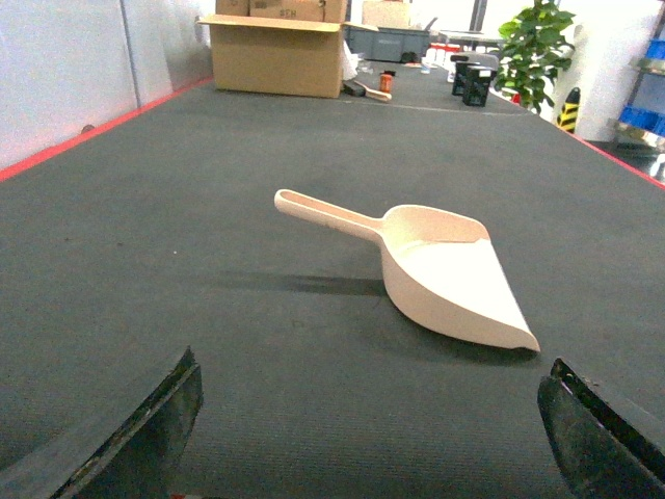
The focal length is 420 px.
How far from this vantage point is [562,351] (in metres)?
0.405

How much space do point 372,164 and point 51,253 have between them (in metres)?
0.616

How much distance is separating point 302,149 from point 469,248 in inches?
22.00

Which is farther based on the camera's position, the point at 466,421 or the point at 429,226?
the point at 429,226

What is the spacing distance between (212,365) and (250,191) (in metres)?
0.425

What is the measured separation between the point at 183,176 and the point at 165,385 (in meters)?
0.782

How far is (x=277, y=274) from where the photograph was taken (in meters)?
0.500

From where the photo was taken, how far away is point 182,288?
1.526ft

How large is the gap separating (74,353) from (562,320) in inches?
19.41

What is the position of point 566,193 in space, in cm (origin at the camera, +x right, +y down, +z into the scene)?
(44.0, -11.1, 80.0)

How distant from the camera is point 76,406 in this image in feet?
1.058

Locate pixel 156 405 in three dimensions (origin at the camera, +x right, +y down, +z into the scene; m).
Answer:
(-0.037, 0.031, 0.080)

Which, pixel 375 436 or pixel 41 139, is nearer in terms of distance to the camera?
pixel 375 436

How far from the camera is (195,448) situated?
30.4 centimetres

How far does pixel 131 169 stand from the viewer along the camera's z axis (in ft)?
2.676

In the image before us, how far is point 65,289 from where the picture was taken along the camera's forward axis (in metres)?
0.452

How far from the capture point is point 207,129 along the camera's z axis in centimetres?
114.7

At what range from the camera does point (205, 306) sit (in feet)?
1.442

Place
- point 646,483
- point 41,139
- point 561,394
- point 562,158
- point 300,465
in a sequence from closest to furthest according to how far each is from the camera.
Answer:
1. point 646,483
2. point 561,394
3. point 300,465
4. point 41,139
5. point 562,158

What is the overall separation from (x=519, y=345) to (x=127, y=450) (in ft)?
1.303

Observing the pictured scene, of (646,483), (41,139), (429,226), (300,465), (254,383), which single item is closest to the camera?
(646,483)

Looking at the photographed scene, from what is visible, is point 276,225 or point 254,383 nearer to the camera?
point 254,383

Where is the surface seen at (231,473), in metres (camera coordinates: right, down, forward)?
(-0.080, 0.162, 0.292)
